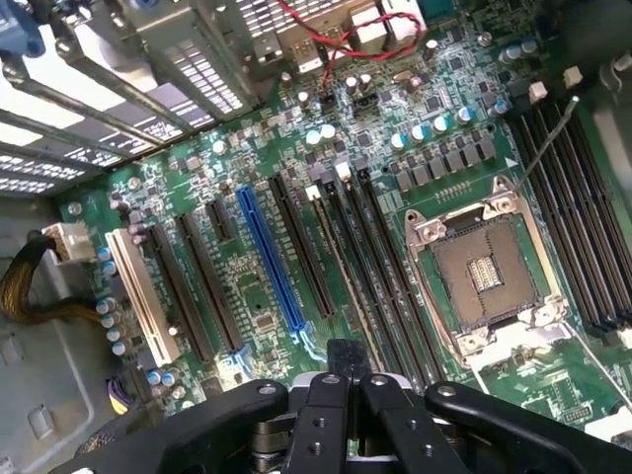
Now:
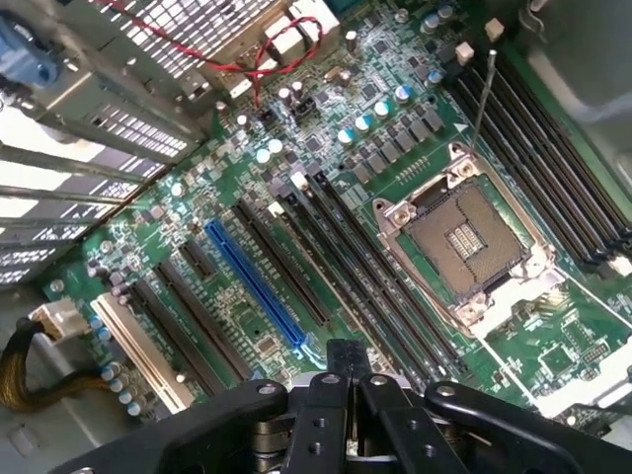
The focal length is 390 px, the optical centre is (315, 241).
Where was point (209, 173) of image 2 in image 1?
[255, 139]
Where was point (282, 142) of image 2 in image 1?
[335, 129]
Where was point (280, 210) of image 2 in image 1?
[317, 195]
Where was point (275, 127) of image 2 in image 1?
[331, 113]
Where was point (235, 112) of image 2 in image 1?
[297, 87]
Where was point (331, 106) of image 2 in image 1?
[392, 107]
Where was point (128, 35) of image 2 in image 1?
out of view
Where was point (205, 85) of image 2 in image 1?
[278, 52]
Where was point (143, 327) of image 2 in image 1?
[149, 271]
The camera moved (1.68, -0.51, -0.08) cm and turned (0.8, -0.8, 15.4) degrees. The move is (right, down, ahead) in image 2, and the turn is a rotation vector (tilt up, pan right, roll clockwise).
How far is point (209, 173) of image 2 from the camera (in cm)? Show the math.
Same point in image 1: (255, 139)
Lens distortion: small
Without the rotation = (255, 139) rotated by (-0.8, 0.8, -15.4) degrees = (237, 164)
Parallax in x = 237 - 209 = 28 px
Pixels from centre = 237 - 315 = -78 px
Depth = (focal length * move right - pixels from centre * move ahead) / parallax = (390 * 1.68 - (-78) * (-0.08)) / 28 = (655.2 - 6.24) / 28 = 648.96 / 28 = 23.2 cm
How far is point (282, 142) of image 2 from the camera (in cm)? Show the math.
Same point in image 1: (335, 129)
Lens distortion: small
Without the rotation = (335, 129) rotated by (-0.8, 0.8, -15.4) degrees = (311, 133)
Parallax in x = 311 - 282 = 29 px
Pixels from centre = 311 - 315 = -4 px
Depth = (focal length * move right - pixels from centre * move ahead) / parallax = (390 * 1.68 - (-4) * (-0.08)) / 29 = (655.2 - 0.32) / 29 = 654.88 / 29 = 22.6 cm
